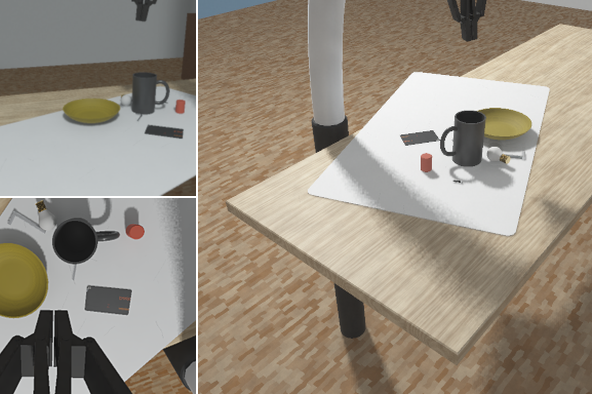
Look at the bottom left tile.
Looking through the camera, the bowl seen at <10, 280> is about 41.4 cm away.
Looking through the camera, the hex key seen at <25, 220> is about 37.2 cm away.
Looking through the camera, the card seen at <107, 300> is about 44.6 cm away.
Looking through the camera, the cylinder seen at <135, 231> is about 36.8 cm away.
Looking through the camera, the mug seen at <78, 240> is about 39.5 cm away.
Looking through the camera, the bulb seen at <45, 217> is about 35.0 cm away.
